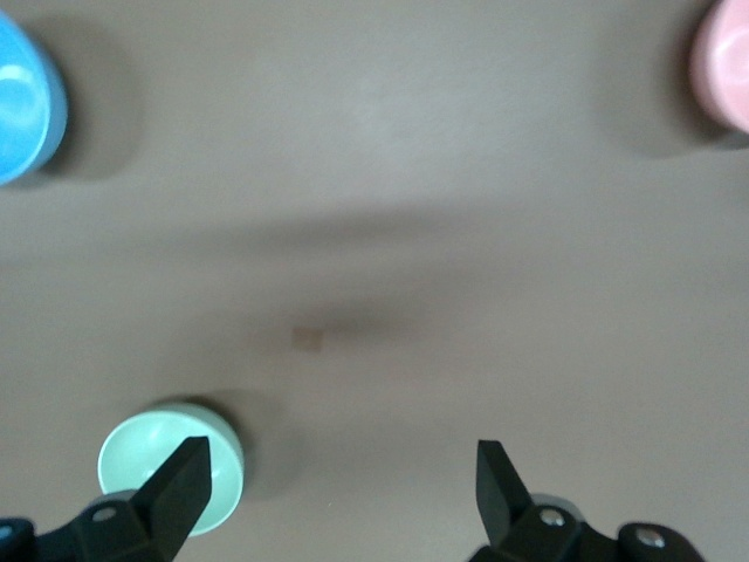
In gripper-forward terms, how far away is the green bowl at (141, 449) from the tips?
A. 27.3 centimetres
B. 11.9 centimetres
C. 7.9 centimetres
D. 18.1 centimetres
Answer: A. 27.3 centimetres
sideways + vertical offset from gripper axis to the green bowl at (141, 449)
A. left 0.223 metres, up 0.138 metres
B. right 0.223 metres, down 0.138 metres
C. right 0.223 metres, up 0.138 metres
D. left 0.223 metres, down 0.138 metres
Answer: D. left 0.223 metres, down 0.138 metres
